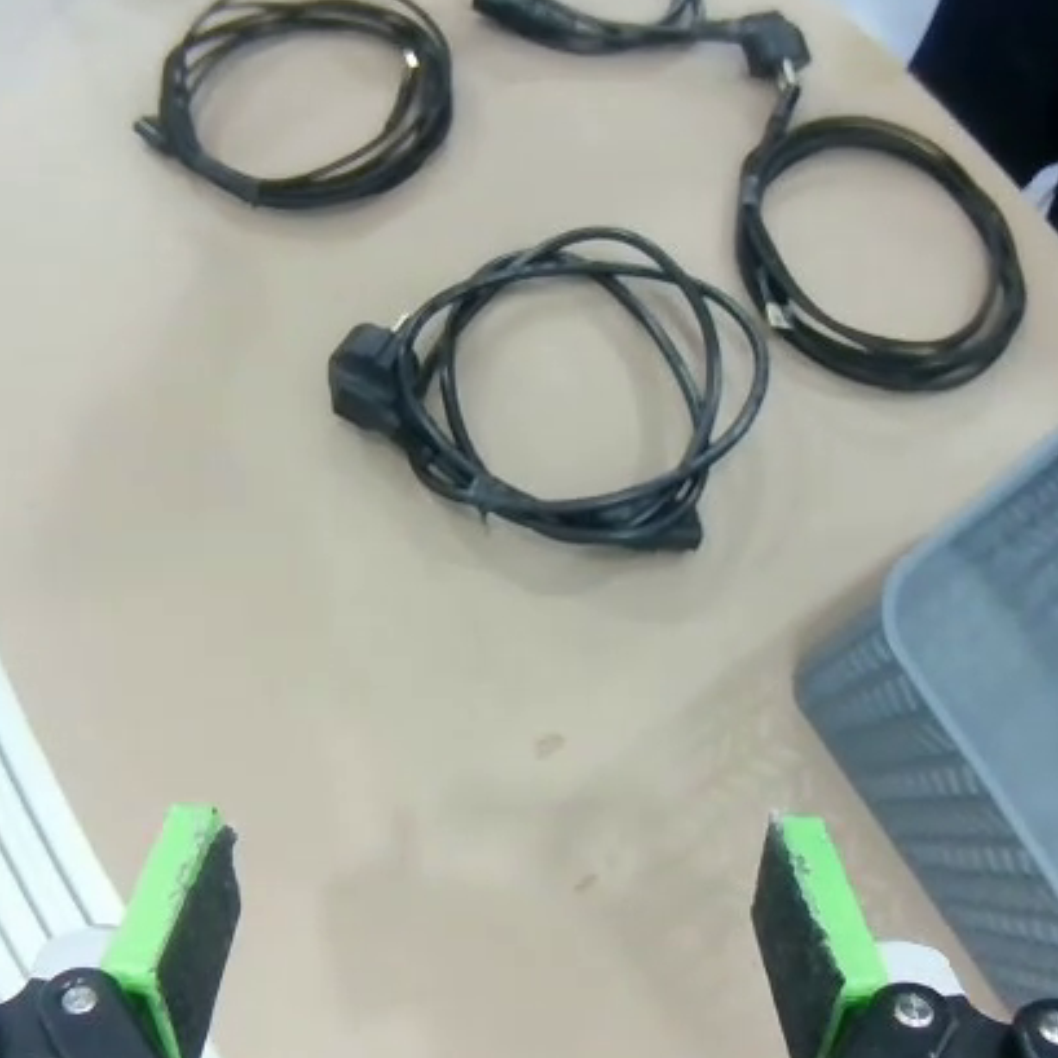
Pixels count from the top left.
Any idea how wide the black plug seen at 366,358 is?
2.9 cm
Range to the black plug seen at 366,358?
38.0 cm
